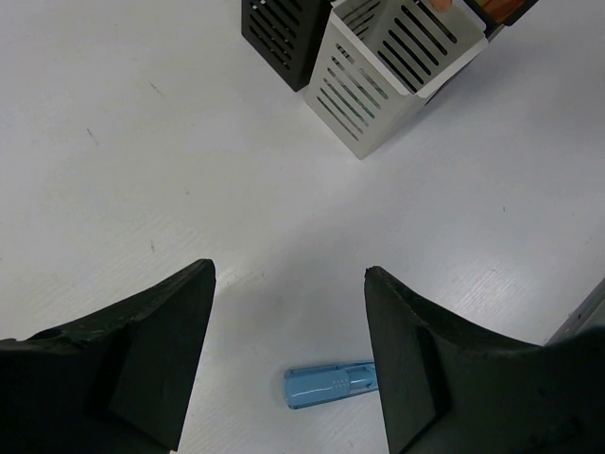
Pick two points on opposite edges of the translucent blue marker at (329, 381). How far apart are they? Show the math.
True size ≈ 2.5 cm
Opposite edges: (328, 365), (332, 400)
Size in pixels = √((332 − 328)² + (400 − 365)²) = 35 px
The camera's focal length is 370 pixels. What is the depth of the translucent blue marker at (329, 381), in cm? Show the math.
Depth = focal length × true size ÷ size in pixels = 370 × 2.5 ÷ 35 = 26.4 cm
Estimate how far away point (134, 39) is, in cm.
31.6
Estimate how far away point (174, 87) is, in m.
0.31
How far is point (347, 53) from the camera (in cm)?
24.9
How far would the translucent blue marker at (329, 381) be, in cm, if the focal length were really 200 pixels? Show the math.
Depth = focal length × true size ÷ size in pixels = 200 × 2.5 ÷ 35 = 14.3 cm
